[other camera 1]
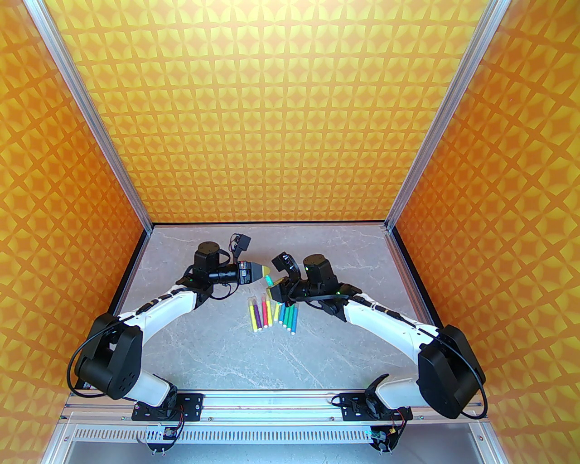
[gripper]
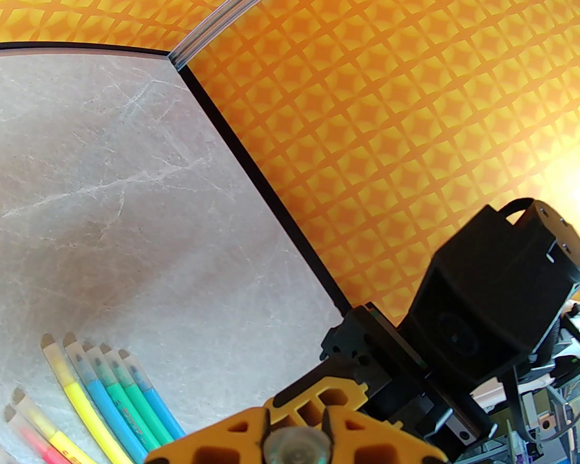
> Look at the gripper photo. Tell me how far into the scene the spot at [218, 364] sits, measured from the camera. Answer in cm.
37.2 centimeters
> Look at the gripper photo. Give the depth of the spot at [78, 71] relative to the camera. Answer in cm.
38.8 centimeters
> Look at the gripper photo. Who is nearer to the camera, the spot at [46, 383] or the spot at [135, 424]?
The spot at [46, 383]
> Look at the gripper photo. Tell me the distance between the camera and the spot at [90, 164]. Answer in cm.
35.1 centimeters
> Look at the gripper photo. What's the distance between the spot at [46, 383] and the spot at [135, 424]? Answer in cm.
8.4 centimeters
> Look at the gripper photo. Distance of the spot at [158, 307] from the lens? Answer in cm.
34.4 centimeters
